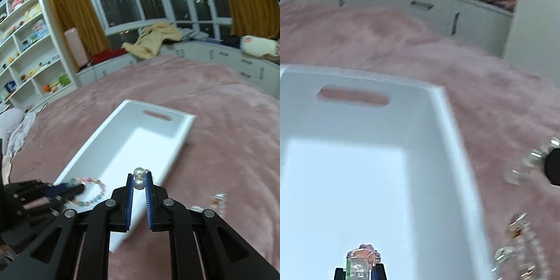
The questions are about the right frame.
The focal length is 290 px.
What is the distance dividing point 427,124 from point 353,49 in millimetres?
322

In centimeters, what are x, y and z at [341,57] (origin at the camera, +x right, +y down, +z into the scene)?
(-13.9, -16.0, 51.7)

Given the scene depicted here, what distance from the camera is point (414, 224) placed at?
0.962 feet

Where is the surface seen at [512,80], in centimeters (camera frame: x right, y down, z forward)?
(22.3, -14.6, 65.9)

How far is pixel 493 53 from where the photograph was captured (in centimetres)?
157.5

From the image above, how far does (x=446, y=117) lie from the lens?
28.4 cm

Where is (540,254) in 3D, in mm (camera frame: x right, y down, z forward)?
(148, 123, 302)

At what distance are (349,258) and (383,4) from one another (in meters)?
1.85

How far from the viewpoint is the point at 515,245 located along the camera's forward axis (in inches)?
12.02

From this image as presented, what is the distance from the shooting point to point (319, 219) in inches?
10.45

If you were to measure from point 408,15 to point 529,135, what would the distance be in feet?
1.67

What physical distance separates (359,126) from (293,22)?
0.55 m

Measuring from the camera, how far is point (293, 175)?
29.5cm

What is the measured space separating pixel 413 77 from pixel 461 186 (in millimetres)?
340

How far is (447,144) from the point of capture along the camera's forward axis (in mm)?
255

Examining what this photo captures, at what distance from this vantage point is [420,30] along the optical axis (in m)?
0.78

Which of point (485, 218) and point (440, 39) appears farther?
point (440, 39)

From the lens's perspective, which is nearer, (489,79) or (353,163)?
(353,163)

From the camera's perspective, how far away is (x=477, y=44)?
1.59 meters

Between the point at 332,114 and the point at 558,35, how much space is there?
112.8 centimetres

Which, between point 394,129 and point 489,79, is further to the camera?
point 489,79

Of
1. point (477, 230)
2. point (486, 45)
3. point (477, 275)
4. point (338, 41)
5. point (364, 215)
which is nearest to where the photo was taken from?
point (477, 275)

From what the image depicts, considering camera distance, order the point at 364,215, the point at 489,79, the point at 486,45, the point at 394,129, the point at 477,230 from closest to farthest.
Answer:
the point at 477,230, the point at 364,215, the point at 394,129, the point at 489,79, the point at 486,45
